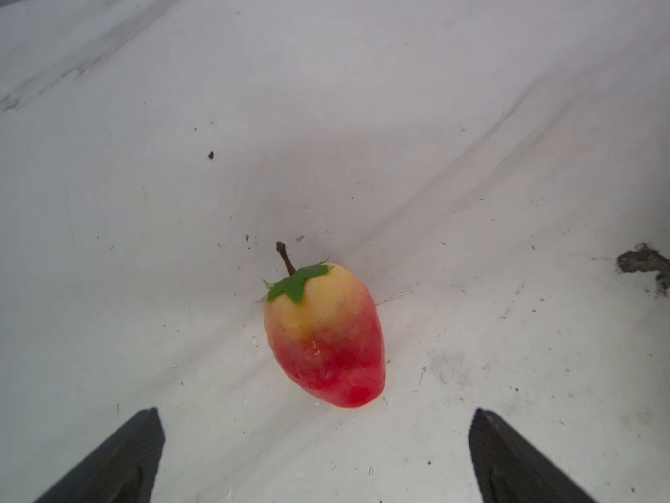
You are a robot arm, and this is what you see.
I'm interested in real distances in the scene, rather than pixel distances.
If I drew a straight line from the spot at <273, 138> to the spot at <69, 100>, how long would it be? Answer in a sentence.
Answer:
A string stretched from the spot at <273, 138> to the spot at <69, 100> would measure 167 mm.
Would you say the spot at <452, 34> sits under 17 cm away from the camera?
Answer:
Nope.
